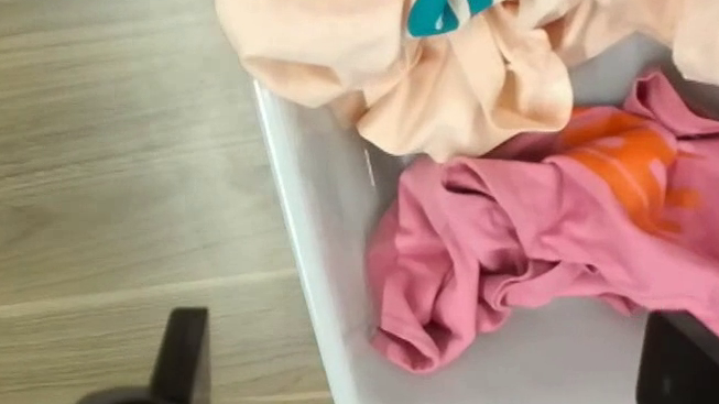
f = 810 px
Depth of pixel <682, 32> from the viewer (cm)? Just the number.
36.6

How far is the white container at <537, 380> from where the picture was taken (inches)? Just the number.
18.7

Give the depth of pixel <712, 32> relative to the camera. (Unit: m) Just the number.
0.359

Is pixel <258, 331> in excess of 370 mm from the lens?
yes

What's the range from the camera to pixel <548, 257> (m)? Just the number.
0.450

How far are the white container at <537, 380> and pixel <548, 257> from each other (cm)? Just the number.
7.7

